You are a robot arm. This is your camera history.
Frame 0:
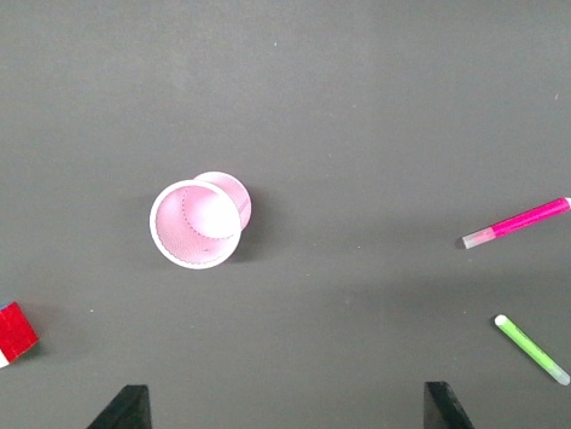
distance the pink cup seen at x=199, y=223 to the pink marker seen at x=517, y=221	14.8 in
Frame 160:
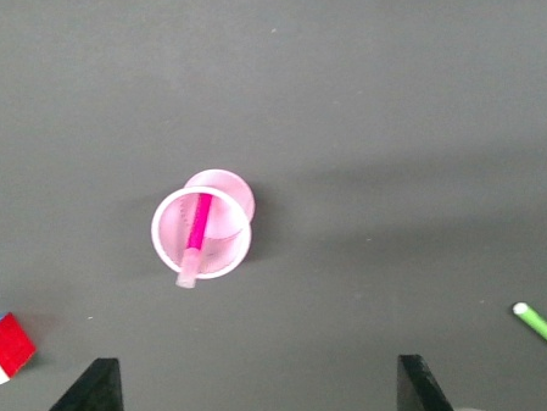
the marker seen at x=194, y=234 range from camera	18.0 in
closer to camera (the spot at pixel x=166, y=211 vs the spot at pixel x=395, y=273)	The spot at pixel x=166, y=211
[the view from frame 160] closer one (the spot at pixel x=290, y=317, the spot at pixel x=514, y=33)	The spot at pixel x=514, y=33
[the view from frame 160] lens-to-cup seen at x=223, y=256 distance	18.8 in
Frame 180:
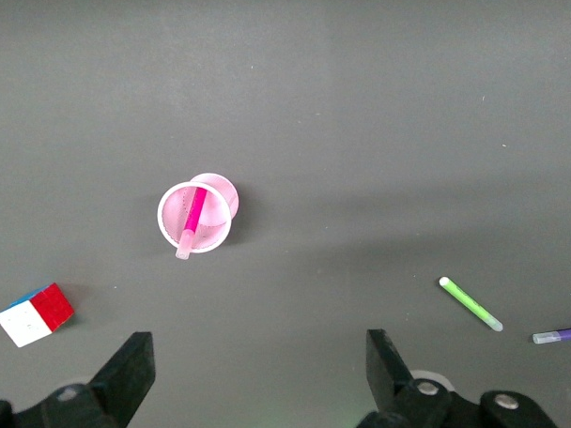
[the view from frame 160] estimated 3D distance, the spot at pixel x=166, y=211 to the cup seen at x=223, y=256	3.0 in
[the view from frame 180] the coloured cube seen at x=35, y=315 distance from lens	20.5 in
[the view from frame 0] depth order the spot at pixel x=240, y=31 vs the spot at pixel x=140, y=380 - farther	The spot at pixel x=140, y=380
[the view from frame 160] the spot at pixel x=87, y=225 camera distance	21.4 in
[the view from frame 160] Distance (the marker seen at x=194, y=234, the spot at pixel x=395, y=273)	9.5 in
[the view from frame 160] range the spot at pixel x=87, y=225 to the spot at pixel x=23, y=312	5.7 in
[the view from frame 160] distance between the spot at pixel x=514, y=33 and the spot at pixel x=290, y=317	15.5 in
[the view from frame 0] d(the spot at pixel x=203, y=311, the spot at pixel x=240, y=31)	13.1 in
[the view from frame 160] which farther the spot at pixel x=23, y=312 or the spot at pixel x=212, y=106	The spot at pixel x=23, y=312
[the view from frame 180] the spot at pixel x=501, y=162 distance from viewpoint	20.4 in
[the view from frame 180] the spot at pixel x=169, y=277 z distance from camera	22.4 in
